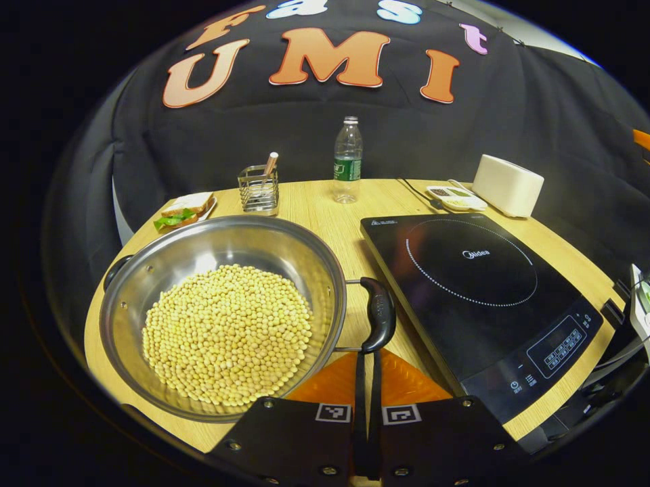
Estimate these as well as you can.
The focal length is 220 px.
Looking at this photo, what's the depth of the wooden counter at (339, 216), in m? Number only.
0.450
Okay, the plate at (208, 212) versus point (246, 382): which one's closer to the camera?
point (246, 382)
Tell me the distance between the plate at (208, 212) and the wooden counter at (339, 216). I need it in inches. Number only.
12.2
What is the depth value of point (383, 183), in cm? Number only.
64.0
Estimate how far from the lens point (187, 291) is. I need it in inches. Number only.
9.5
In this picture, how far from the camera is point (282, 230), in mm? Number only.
259
